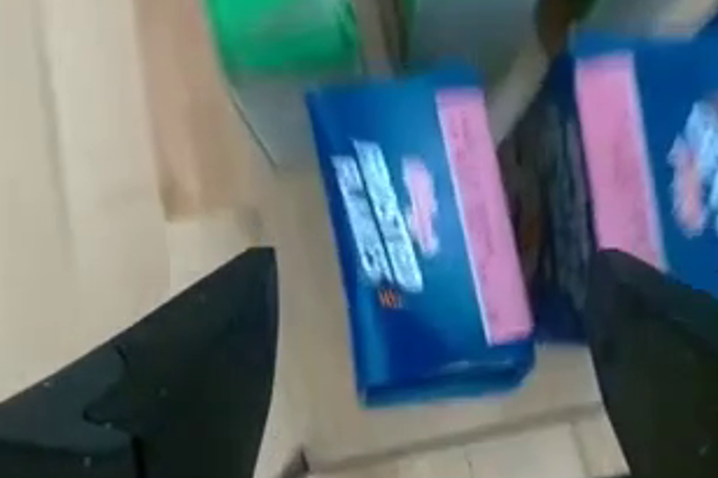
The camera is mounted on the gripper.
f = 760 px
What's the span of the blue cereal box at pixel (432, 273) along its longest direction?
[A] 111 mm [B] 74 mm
B
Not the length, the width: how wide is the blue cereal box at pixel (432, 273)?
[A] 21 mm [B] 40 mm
B
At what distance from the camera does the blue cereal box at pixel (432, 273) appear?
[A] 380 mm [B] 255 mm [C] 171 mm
C
